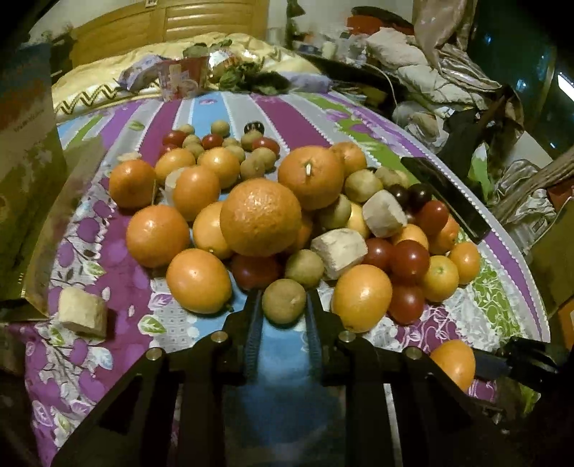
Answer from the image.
Question: Work out how far the spot at pixel x=347, y=367 is from the spot at pixel x=133, y=345. (in centimeters) Leave out the unit.
Answer: 11.3

Question: the depth at the spot at pixel x=347, y=367 (centimeters)? Leave out the unit.
Answer: 6.6

Question: depth of the spot at pixel x=229, y=365
(in centimeters) Leave out the unit.
Answer: 6.7

